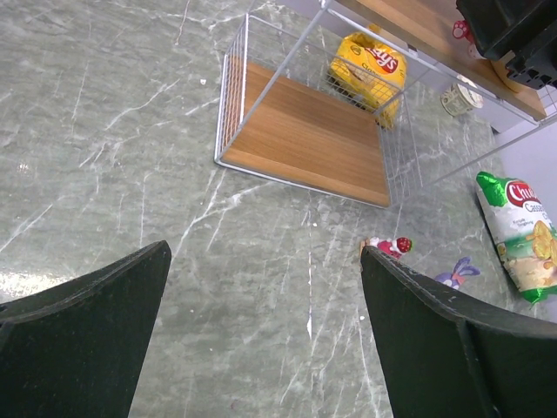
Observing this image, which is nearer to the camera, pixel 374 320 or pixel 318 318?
pixel 374 320

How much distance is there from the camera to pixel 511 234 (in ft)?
2.15

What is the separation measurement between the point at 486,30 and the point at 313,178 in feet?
0.91

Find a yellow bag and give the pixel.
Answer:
(370, 65)

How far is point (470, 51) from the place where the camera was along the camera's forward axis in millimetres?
323

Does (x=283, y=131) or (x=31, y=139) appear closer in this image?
(x=31, y=139)

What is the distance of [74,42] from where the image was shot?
1.340ft

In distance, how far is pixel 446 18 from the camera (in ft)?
1.11

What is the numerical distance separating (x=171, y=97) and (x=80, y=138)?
5.11 inches

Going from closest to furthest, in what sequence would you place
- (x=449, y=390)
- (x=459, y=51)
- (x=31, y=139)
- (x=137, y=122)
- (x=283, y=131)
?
1. (x=449, y=390)
2. (x=459, y=51)
3. (x=31, y=139)
4. (x=137, y=122)
5. (x=283, y=131)

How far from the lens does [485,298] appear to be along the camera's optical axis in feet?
2.09

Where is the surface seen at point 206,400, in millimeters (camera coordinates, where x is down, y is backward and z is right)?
(187, -335, -70)

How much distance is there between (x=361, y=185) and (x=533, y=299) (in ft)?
1.32

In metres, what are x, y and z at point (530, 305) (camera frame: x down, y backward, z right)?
(0.191, -0.683, 0.514)

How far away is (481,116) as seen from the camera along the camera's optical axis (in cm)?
91.2

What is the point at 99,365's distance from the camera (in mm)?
94

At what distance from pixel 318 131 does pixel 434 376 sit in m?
0.49

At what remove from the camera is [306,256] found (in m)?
0.46
